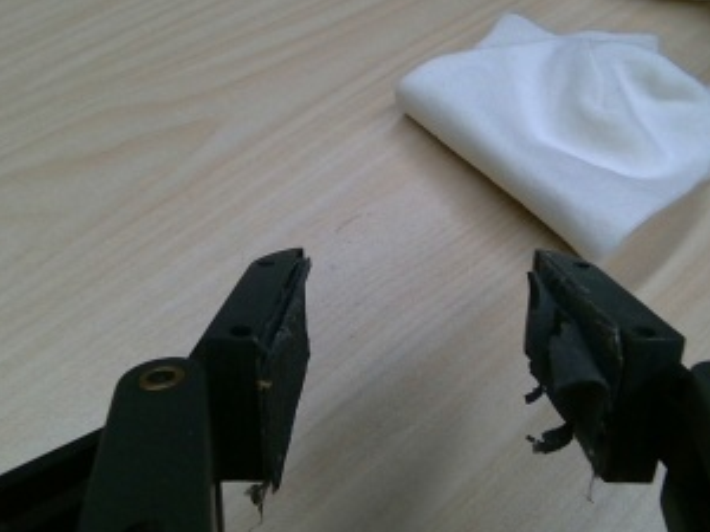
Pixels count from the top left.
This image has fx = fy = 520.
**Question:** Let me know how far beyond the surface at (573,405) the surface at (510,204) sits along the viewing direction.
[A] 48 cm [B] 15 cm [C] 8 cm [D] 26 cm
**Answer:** [C]

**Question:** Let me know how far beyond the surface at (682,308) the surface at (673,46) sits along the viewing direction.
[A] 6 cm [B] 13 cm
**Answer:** [A]

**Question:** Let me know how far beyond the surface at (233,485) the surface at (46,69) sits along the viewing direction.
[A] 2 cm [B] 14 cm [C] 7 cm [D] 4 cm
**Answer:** [C]

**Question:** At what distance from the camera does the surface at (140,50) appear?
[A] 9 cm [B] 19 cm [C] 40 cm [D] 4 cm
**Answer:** [B]

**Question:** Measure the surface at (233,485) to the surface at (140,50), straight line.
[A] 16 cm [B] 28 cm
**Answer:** [A]

